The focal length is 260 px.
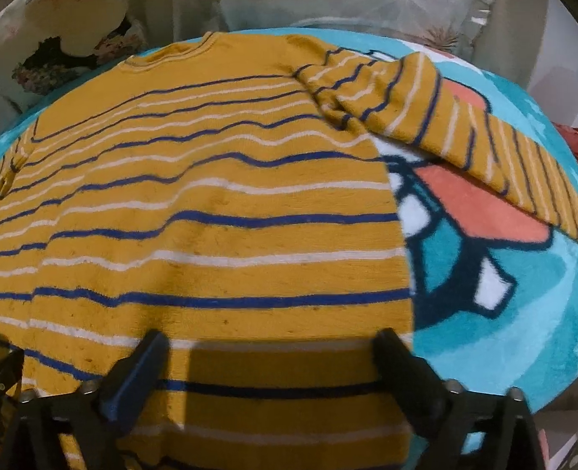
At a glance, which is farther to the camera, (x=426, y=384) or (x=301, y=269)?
(x=301, y=269)

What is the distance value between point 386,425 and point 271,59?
1.005ft

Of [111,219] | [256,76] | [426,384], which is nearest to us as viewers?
[426,384]

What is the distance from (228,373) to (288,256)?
2.33 inches

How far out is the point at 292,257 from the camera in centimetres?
12.0

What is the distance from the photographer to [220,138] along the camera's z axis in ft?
0.520

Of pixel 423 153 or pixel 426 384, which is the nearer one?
pixel 426 384

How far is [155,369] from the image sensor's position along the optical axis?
80 millimetres

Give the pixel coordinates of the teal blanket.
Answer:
(547, 325)

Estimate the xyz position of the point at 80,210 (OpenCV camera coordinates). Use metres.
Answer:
(-0.136, -0.020, 0.130)

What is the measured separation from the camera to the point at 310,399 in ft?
0.293

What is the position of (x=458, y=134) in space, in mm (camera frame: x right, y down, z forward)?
(131, -79, 156)

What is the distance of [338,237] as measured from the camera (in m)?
0.125

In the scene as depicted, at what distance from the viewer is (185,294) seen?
107mm

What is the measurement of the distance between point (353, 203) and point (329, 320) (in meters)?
0.063

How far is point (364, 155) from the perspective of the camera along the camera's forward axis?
0.495ft

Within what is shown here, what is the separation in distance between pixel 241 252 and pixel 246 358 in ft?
0.157

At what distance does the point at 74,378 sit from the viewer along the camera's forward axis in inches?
2.99
